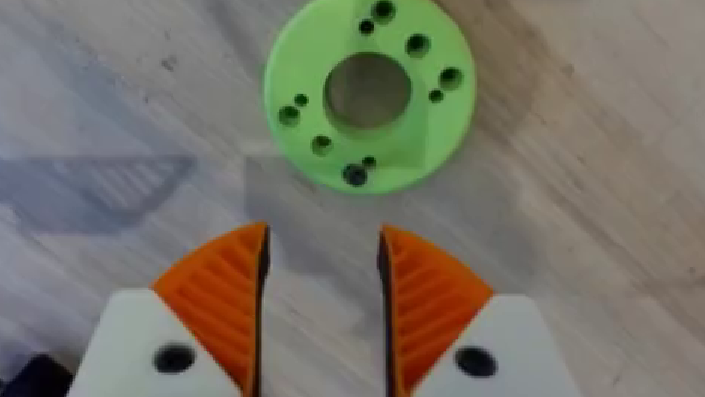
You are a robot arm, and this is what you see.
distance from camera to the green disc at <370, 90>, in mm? Roughly 243 millimetres
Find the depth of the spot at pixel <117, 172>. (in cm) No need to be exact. Roughly 27 centimetres
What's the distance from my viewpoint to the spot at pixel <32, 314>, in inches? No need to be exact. Roughly 12 inches
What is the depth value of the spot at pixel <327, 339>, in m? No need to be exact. Roughly 0.31 metres
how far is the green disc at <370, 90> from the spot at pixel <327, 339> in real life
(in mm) Roughly 145 millimetres
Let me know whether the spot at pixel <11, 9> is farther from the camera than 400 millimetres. No
